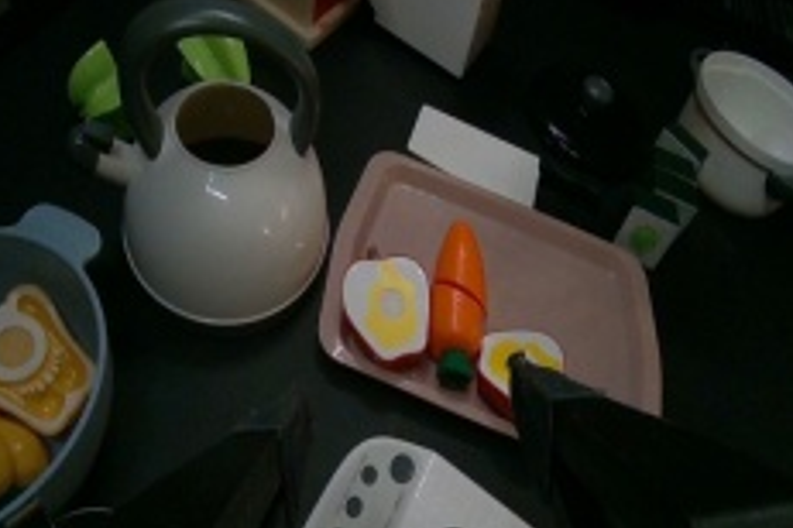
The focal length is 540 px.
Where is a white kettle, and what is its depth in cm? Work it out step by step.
Location: (224, 217)
Opposite edges: (95, 168), (314, 152)
Span in pixels = √((314 - 95)² + (168 - 152)²) = 220 px
Physical span ≈ 10.6 cm
Distance = focal length × physical span / span in pixels = 540 × 10.6 / 220 = 26.0 cm
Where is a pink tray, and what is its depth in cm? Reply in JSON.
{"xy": [571, 286], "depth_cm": 35.6}
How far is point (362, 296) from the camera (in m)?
0.293
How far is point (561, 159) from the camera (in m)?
0.410
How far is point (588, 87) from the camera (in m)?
0.426
